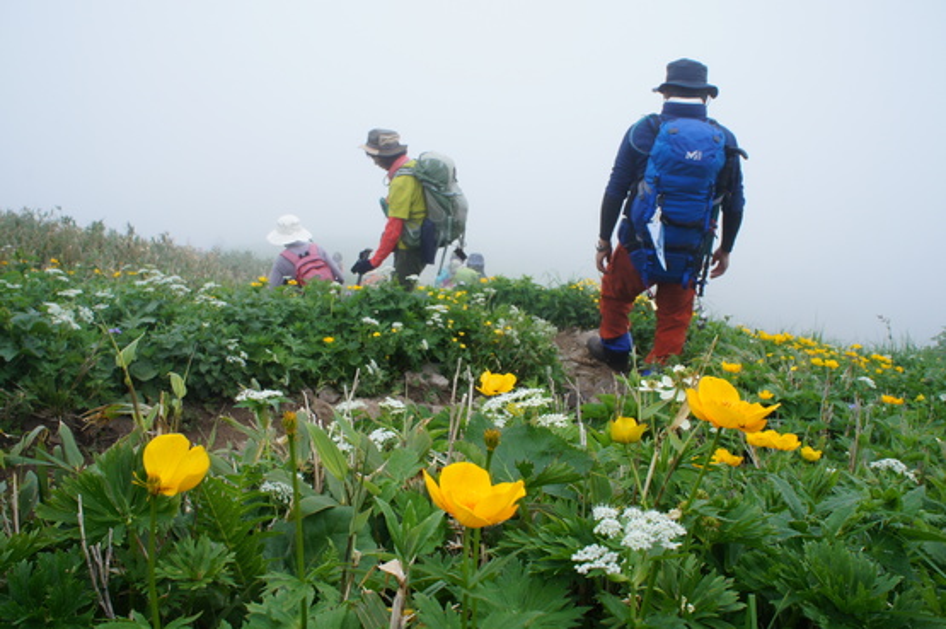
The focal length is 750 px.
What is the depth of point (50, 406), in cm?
270.5
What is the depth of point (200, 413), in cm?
309.8
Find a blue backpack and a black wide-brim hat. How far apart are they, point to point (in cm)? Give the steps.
Blue backpack: pixel (675, 201), depth ≈ 351.3 cm
Black wide-brim hat: pixel (687, 77), depth ≈ 366.8 cm
Difference across the image ≈ 64.0 cm
Depth difference = 366.8 - 351.3 = 15.5 cm
Distance = √(difference across the image² + depth difference²) = √(64.0² + 15.5²) = 65.9 cm
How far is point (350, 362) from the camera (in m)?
3.475
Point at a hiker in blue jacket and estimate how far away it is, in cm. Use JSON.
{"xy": [622, 193], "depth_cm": 377.0}
